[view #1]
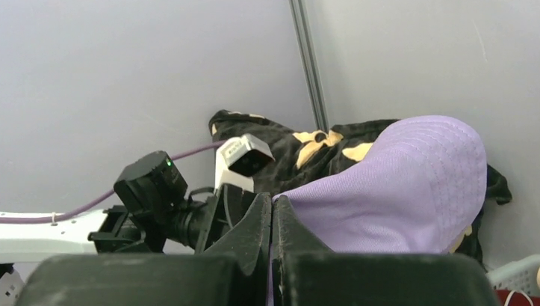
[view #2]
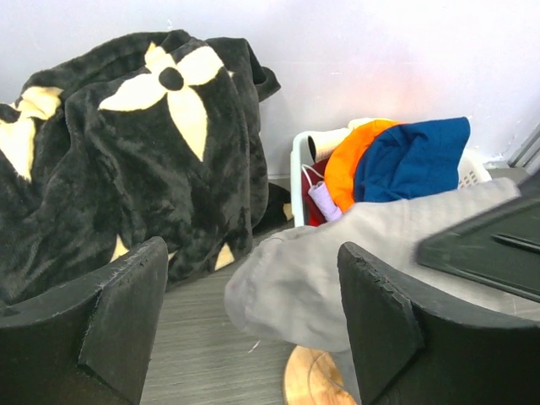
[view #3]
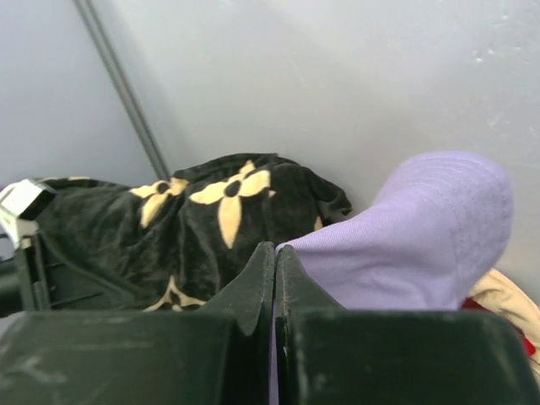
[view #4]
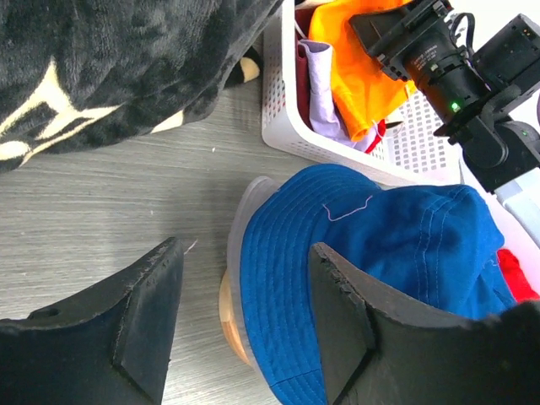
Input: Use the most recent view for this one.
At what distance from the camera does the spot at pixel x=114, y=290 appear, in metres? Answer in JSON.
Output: {"result_m": 0.088}
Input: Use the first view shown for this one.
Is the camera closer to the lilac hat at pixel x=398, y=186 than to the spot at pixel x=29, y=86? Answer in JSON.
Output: {"result": true}
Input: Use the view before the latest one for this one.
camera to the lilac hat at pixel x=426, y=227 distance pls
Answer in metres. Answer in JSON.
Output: {"result_m": 0.165}
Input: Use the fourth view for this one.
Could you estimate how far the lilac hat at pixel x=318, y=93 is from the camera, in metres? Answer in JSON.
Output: {"result_m": 0.426}
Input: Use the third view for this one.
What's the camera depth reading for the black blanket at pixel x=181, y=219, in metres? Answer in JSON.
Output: {"result_m": 0.635}
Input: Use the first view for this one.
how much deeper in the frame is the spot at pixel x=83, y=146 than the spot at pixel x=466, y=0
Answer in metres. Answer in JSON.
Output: {"result_m": 0.281}
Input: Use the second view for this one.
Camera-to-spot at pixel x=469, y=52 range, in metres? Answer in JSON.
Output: {"result_m": 0.632}
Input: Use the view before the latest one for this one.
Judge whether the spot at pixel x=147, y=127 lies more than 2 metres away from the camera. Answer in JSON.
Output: {"result": false}
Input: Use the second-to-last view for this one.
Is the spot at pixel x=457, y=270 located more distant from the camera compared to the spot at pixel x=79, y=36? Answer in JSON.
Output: {"result": false}
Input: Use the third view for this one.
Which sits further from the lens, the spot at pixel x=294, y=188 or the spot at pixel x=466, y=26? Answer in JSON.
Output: {"result": "spot at pixel x=294, y=188"}
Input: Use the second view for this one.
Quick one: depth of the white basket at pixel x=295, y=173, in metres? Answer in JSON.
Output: {"result_m": 0.606}
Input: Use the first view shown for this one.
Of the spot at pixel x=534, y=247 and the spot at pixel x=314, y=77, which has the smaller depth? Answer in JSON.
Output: {"result": "spot at pixel x=534, y=247"}
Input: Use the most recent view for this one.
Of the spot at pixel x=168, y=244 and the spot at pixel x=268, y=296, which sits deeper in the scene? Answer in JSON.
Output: {"result": "spot at pixel x=268, y=296"}
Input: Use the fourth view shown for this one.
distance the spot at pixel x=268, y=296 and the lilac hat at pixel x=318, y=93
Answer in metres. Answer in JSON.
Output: {"result_m": 0.256}
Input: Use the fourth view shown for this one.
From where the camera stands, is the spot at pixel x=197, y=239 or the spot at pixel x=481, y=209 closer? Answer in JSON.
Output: {"result": "spot at pixel x=481, y=209"}
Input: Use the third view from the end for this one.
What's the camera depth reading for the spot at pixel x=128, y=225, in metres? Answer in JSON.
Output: {"result_m": 0.392}
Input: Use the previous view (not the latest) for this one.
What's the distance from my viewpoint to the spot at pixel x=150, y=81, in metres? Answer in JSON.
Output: {"result_m": 0.817}
